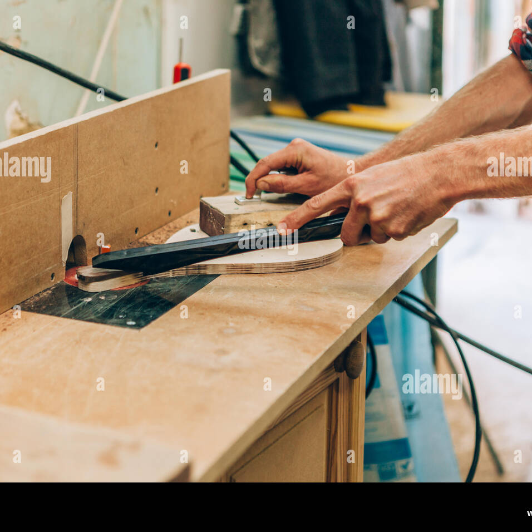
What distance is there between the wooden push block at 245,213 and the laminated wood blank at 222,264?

Around 0.095 m

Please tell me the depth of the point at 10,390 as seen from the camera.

Around 1.096 m

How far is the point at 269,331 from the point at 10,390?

Around 0.283 m

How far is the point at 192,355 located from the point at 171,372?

Around 0.041 m

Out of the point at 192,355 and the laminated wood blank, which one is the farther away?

The laminated wood blank

